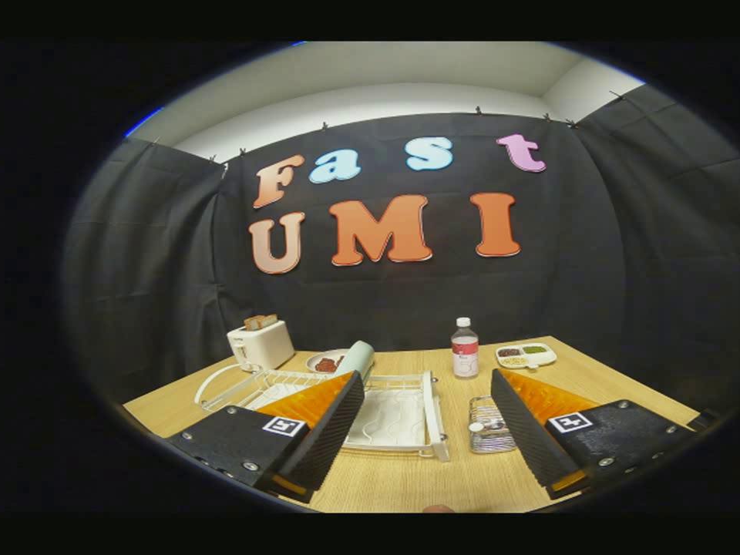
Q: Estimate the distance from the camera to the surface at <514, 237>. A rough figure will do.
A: Maybe 70 cm.
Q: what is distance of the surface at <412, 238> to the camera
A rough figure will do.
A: Around 80 cm.
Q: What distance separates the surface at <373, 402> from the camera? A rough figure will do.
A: 47 cm or so.
